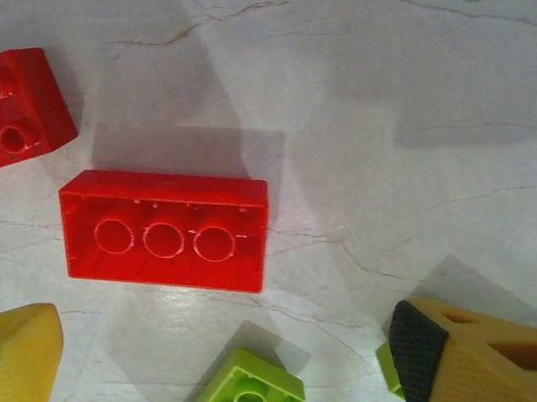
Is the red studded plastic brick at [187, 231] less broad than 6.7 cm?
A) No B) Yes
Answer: B
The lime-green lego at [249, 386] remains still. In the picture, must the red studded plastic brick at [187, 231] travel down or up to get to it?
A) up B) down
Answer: B
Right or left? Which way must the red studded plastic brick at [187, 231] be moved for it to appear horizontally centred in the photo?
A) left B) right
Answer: B
